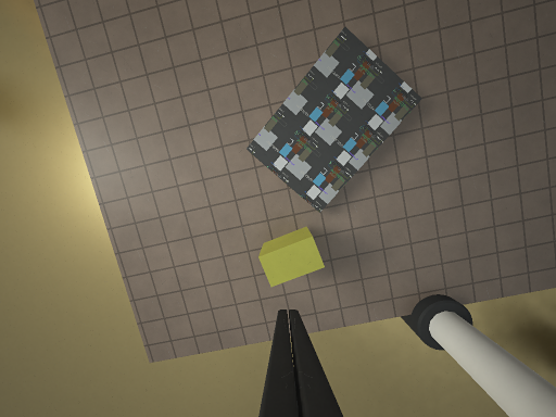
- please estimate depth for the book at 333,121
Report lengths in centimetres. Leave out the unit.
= 28.6
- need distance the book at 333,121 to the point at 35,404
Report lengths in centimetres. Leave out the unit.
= 243.5
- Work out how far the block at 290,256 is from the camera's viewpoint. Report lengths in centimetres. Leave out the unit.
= 26.2
